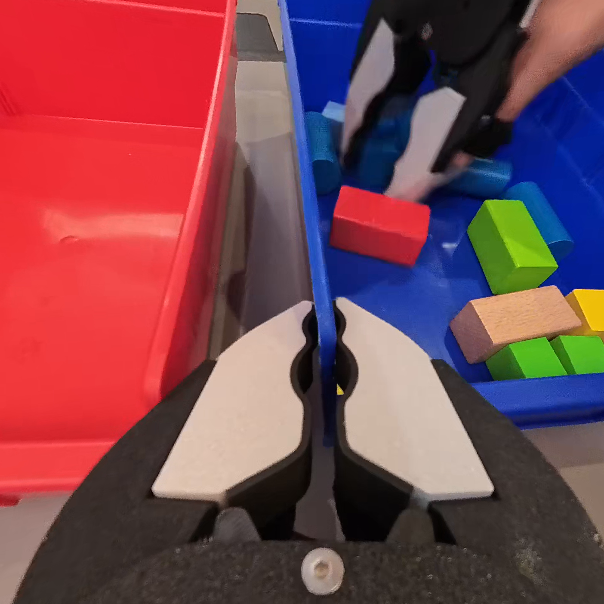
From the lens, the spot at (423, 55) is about 23 cm away.
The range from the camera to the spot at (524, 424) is 16 cm.
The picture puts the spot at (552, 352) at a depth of 17 cm.
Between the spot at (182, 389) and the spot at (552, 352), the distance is 18 cm.
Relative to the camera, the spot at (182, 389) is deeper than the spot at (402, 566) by 4 cm.
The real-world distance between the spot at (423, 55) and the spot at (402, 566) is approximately 27 cm.
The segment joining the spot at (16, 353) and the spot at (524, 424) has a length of 26 cm.
